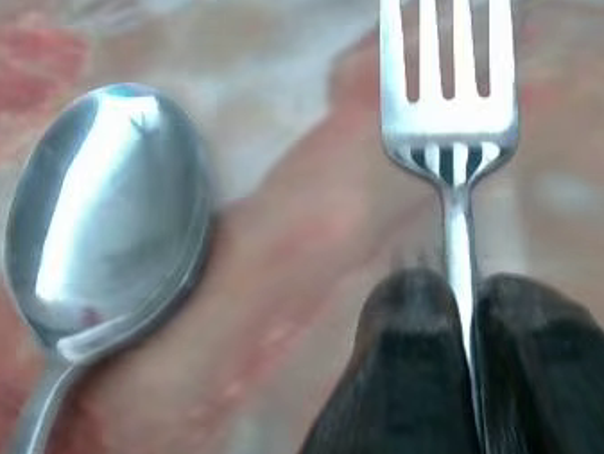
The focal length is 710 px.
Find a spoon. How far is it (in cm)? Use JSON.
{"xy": [112, 214], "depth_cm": 13.2}
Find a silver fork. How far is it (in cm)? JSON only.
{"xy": [454, 139], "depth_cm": 13.8}
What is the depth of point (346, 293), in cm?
12.8
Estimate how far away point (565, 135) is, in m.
0.146
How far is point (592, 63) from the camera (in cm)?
16.6
